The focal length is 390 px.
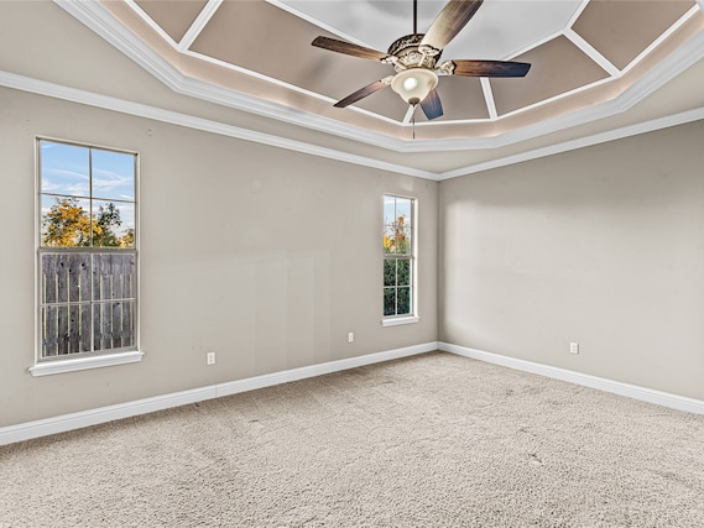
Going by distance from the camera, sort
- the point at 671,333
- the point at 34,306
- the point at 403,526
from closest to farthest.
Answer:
the point at 403,526 → the point at 34,306 → the point at 671,333

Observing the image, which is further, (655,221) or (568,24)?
(655,221)

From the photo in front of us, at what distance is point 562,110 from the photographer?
4.01 metres

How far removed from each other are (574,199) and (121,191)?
181 inches

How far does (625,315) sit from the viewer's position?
398cm

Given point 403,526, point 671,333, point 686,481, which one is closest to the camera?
point 403,526

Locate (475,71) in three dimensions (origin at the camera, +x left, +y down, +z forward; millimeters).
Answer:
(-786, -1228, 2496)

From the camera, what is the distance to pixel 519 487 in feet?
7.82

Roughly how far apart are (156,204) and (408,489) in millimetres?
3100

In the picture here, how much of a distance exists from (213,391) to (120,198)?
6.52 ft

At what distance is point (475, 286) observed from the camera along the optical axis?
17.8ft

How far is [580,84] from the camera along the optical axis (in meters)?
3.66

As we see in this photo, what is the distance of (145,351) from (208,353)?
22.1 inches

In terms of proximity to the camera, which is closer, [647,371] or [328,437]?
[328,437]

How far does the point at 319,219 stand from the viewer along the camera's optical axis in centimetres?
470

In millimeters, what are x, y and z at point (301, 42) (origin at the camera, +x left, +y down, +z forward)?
(422, -1837, 3270)

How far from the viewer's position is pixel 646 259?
151 inches

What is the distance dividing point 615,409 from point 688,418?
1.78 feet

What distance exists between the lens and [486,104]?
4242 millimetres

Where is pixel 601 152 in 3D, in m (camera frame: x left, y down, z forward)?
(-2.65, -1.18, 4.14)

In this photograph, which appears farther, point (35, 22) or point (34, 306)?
point (34, 306)

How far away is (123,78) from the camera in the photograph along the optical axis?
2.99m

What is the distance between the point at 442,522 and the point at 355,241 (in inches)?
135
